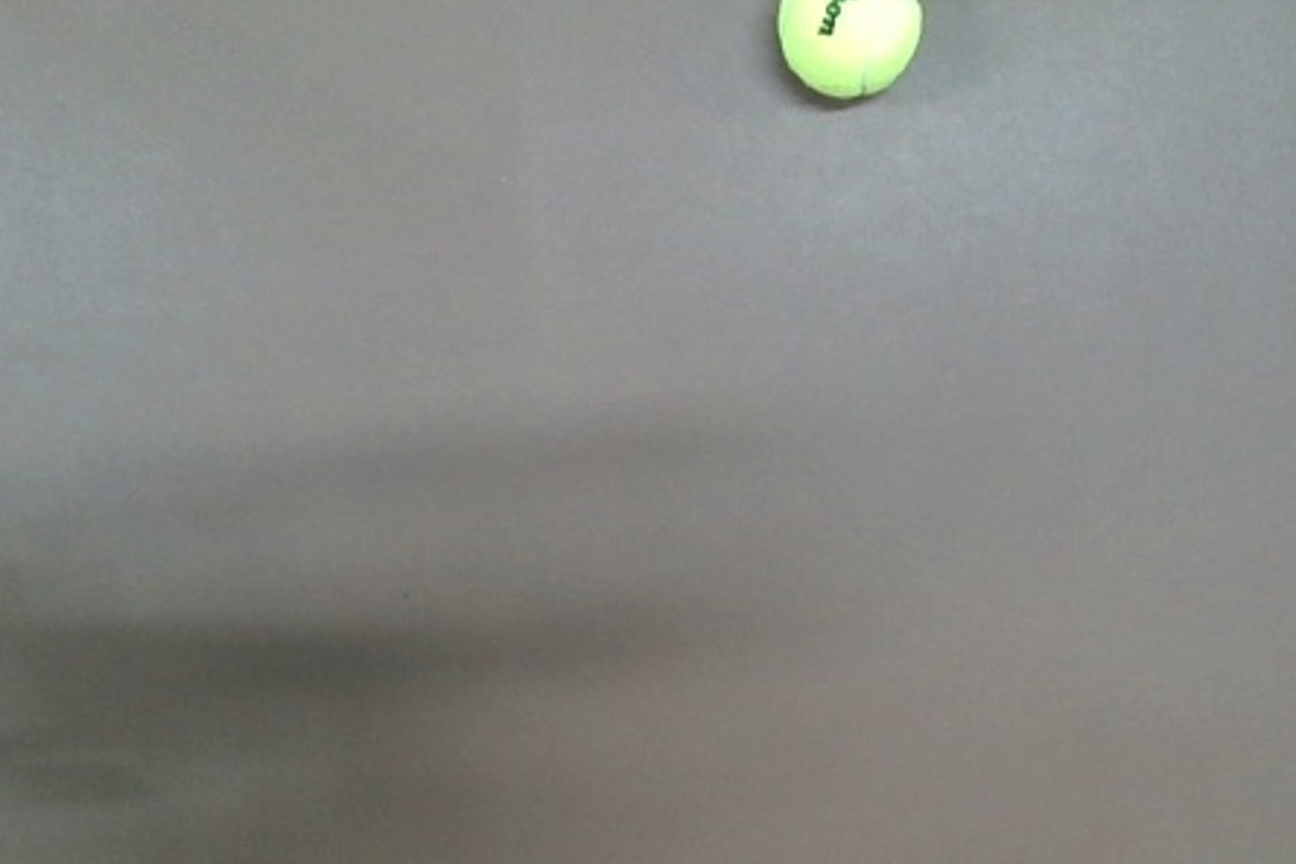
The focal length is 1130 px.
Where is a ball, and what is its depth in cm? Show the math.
Pixel: (847, 7)
Opposite edges: (777, 21), (920, 21)
Size in pixels = 920 - 777 = 143 px
Physical size ≈ 6.8 cm
Distance from the camera = focal length * physical size / size in pixels = 1130 * 6.8 / 143 = 53.7 cm
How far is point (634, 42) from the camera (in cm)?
57.6
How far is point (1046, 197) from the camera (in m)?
0.588
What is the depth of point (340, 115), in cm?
58.7
